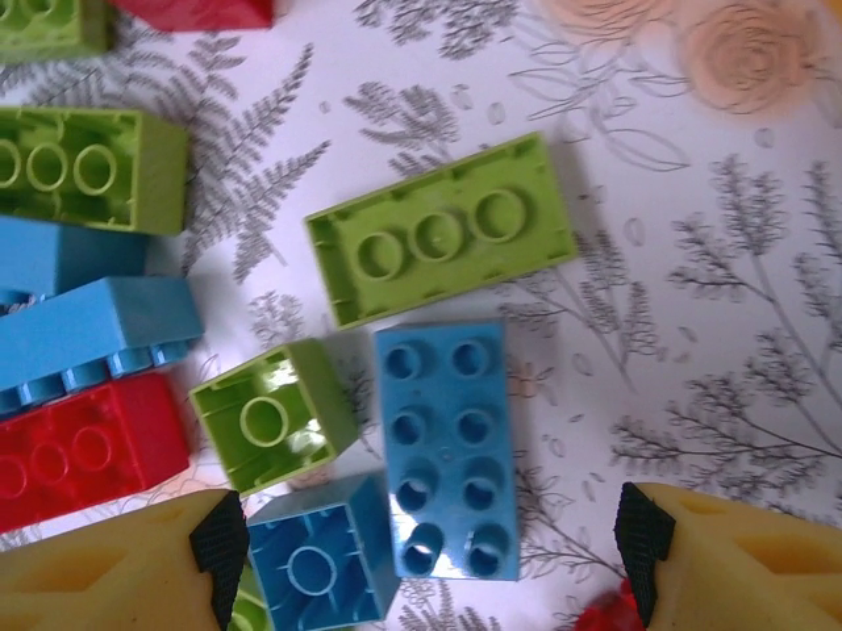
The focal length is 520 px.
Suppose you drive the end effector forward by 6.7 centimetres. Would you still come up short of the blue studded plastic brick located at (442, 373)?
No
For alignment with the blue studded plastic brick located at (442, 373), how should the TCP move sideways and vertically in the tool frame in cm?
0.3 centimetres right / 0.6 centimetres up
To get the lime green lego located at (480, 222) straight ahead of the gripper, up or down in its camera view?
Up
Would you say the lime green lego located at (480, 222) is left or right of the gripper?
Right
Left/right offset of the lime-green brick located at (276, 414) with respect to the end effector in cm?
4.2 centimetres left
Distance from the jaw tips to the lime-green brick located at (276, 414) along the approach axis in cm?
About 4.8 centimetres
How far in front of the tool tip does the lime green lego located at (480, 222) sit along the gripper's pointing direction, ignoring sideways offset in cm?
About 5.9 centimetres
